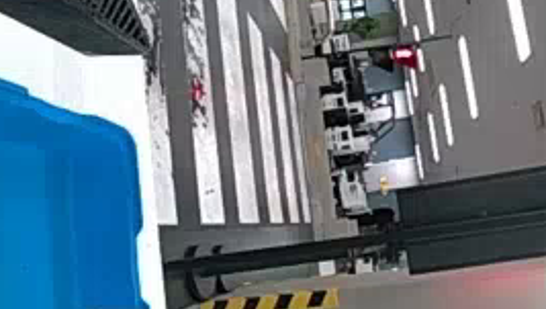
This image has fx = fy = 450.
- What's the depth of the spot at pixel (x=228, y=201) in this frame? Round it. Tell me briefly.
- Roughly 3.3 m.
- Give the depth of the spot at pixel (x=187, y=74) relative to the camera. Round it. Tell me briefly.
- Looks like 2.9 m.
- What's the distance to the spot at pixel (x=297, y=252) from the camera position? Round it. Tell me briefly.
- 1.7 m or so.
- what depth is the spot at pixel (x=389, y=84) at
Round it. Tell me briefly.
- 8.0 m.
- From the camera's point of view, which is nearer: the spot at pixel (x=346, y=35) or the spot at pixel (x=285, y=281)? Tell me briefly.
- Closer: the spot at pixel (x=285, y=281)
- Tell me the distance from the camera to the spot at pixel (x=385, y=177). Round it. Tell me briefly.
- About 8.1 m.
